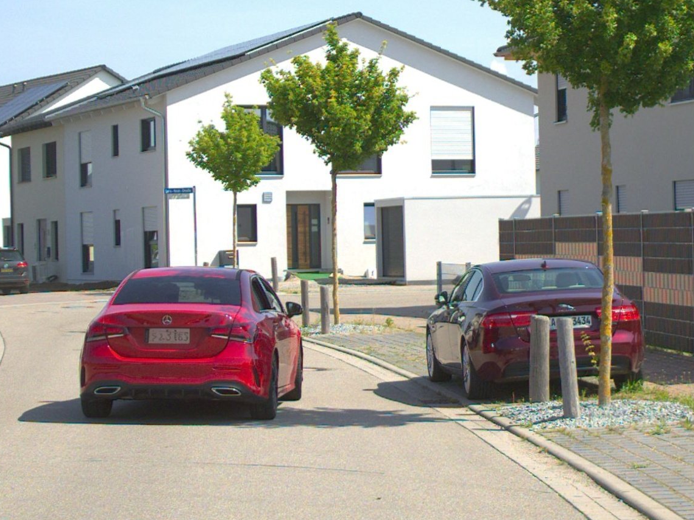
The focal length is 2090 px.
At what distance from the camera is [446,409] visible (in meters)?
21.2

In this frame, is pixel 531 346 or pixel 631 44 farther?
pixel 531 346

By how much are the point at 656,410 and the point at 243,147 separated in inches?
1508

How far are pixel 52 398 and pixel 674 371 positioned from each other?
24.2 ft

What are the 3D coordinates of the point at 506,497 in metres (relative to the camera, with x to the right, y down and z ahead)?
(1.02, 1.51, 13.42)

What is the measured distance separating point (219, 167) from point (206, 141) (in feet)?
2.96

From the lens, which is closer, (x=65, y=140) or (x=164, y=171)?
(x=164, y=171)

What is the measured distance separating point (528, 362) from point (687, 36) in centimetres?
417

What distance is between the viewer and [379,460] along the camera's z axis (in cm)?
1578

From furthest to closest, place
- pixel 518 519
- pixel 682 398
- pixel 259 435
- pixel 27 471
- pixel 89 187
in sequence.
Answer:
pixel 89 187, pixel 682 398, pixel 259 435, pixel 27 471, pixel 518 519

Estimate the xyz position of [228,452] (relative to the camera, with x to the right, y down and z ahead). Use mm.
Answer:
(-928, 1496, 16348)

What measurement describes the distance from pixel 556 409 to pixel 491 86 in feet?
161

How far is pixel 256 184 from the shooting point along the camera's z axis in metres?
57.2

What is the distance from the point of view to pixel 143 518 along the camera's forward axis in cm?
1203

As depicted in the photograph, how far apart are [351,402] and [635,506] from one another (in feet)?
29.7

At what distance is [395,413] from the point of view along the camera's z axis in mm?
20572

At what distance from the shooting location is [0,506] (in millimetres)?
12482

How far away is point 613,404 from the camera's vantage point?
67.8ft

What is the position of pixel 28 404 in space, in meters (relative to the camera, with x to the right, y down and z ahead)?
(-3.26, 1.47, 21.30)

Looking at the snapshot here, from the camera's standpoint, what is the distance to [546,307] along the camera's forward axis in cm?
2083

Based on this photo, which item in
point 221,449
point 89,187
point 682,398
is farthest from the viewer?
point 89,187

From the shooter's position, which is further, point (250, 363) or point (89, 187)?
point (89, 187)

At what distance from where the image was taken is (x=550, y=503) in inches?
513
